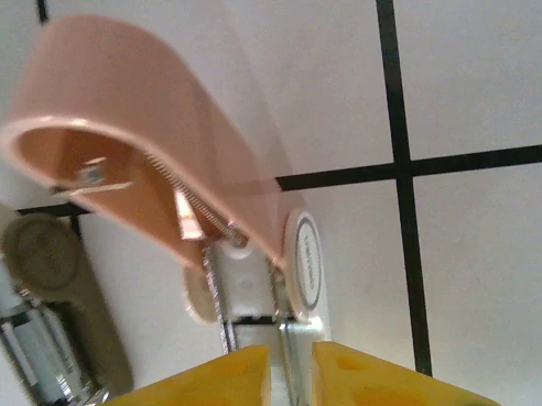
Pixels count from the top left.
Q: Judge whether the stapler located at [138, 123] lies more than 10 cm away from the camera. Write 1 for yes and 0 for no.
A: 0
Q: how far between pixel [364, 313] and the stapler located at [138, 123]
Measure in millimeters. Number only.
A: 81
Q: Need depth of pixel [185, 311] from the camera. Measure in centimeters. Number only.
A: 12.7
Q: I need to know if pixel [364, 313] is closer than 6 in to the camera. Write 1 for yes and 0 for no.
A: 1
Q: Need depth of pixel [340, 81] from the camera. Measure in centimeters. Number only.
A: 10.7
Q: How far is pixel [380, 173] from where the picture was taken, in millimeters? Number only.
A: 106
